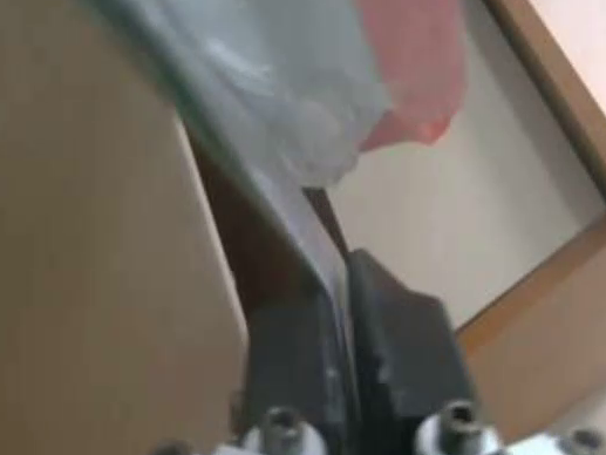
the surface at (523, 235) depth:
351 mm
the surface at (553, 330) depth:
393 mm
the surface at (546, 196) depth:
350 mm
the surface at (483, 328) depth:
349 mm
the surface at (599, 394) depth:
598 mm
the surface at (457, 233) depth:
371 mm
